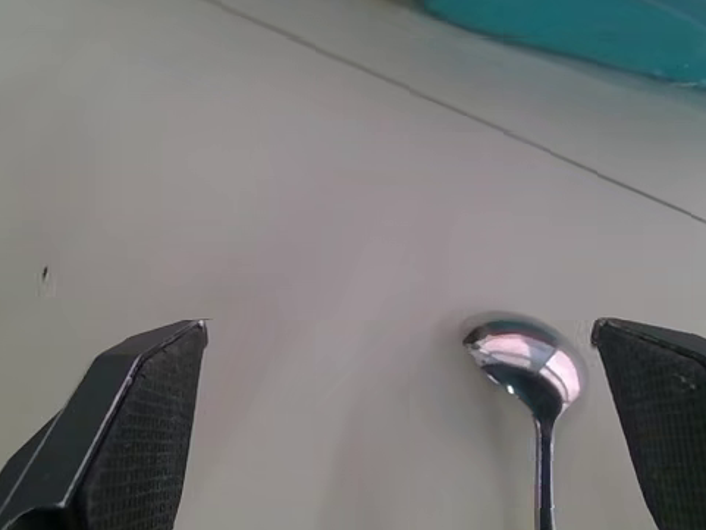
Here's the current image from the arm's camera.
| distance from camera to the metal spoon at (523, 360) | 177 mm |
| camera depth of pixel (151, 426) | 73 mm |
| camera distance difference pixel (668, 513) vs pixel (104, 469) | 21 mm |
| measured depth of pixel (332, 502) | 146 mm |
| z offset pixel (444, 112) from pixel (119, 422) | 240 mm |
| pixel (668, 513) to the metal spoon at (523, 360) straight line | 97 mm |
